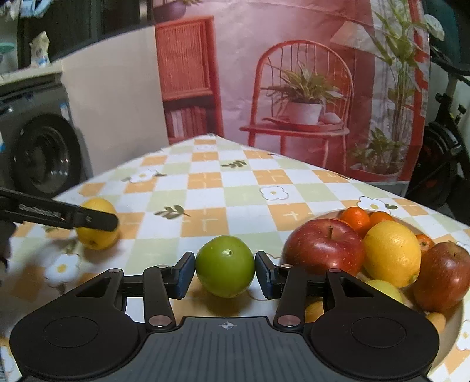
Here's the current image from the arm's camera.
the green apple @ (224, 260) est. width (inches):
1.5
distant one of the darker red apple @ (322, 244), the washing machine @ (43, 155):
washing machine
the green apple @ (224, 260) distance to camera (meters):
0.130
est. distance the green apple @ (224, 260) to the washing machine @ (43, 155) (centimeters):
125.8
